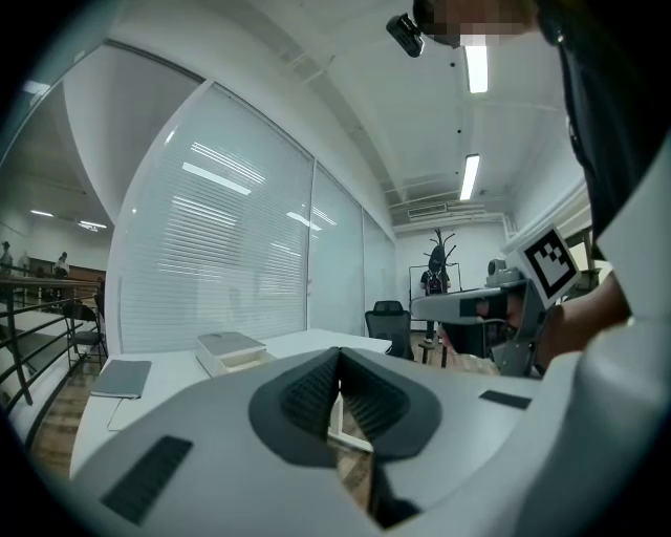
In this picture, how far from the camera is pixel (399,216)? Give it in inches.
Estimated at 156 in.
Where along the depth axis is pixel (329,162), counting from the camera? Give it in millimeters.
Close to 1597 mm.
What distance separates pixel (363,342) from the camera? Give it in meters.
Roughly 0.86 m from the viewpoint.
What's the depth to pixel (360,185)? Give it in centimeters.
Roughly 227 cm from the viewpoint.
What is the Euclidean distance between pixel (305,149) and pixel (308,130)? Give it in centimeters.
It comes to 32 cm.
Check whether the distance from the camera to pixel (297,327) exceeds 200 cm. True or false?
False
